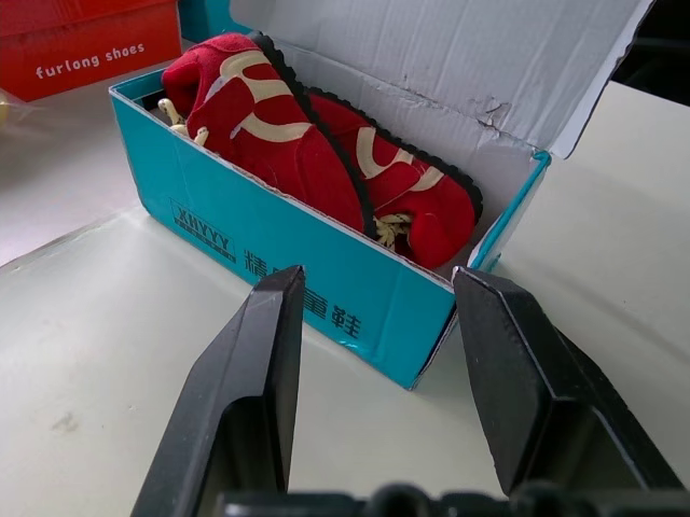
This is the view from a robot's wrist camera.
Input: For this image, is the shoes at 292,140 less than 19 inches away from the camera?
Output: yep
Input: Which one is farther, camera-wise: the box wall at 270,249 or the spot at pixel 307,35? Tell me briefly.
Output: The spot at pixel 307,35 lies farther out.
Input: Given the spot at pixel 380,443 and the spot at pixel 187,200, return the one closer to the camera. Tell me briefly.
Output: Going with the spot at pixel 380,443.
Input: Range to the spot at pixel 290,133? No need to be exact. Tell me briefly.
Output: About 9 inches from the camera.
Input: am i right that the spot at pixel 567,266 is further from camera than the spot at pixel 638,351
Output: yep
